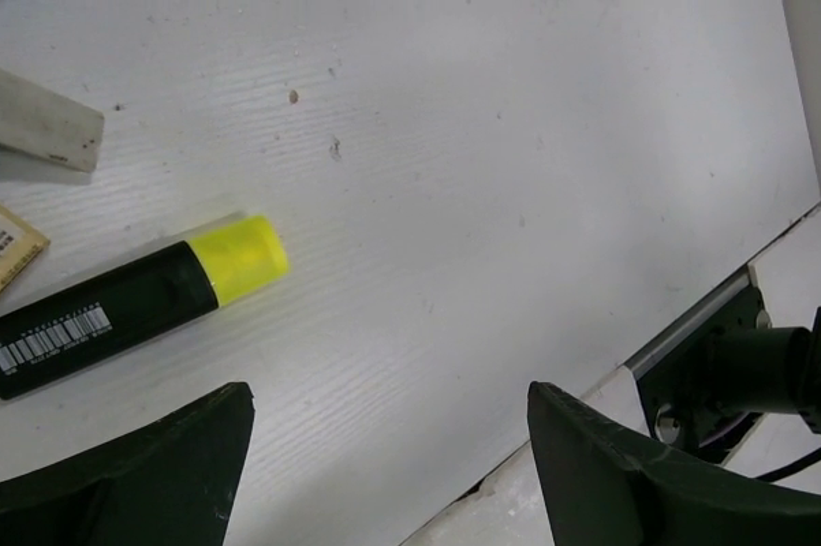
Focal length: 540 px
Suppose I mirror this picture across its horizontal axis. Would the eraser seen at (3, 242) then appear on the left or right?
Answer: left
On the horizontal interval spanning the centers of the yellow cap seen at (243, 258) and the eraser seen at (3, 242), which end, right or left, is the eraser seen at (3, 242) at?
Answer: left
In a list sorted by increasing x-coordinate, would an object exactly at the image centre come after or before the yellow cap seen at (243, 258)?
Answer: after
